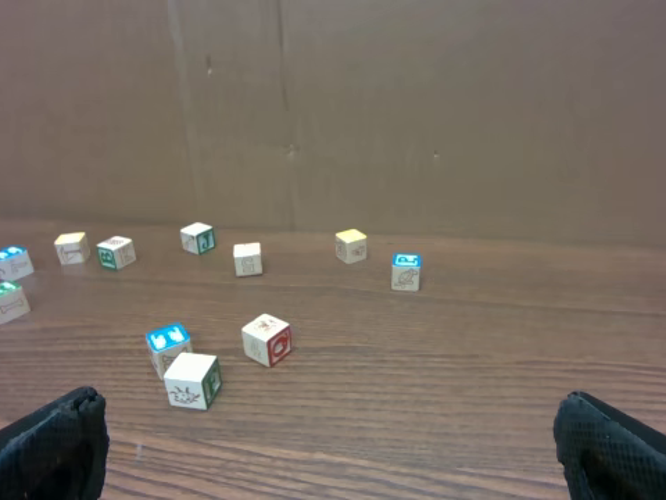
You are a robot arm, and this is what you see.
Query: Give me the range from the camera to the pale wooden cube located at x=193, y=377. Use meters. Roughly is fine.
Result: 0.33 m.
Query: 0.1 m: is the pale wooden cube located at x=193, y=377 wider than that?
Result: No.
